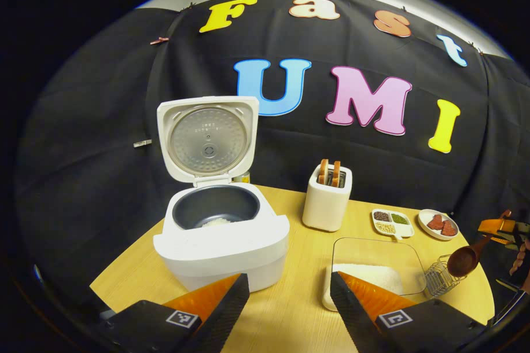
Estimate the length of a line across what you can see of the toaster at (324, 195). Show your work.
True size ≈ 11.5 cm
Opposite edges: (306, 192), (348, 201)
Apparent size = √((348 - 306)² + (201 - 192)²) = 43 px
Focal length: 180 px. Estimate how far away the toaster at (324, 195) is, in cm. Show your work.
Distance from the camera = focal length × true size / apparent size = 180 × 11.5 / 43 = 48.1 cm
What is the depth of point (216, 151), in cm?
42.4
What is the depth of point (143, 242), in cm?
40.4
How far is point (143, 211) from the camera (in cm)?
76.7
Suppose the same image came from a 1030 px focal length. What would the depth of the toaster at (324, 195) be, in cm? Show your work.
Distance from the camera = focal length × true size / apparent size = 1030 × 11.5 / 43 = 275.5 cm
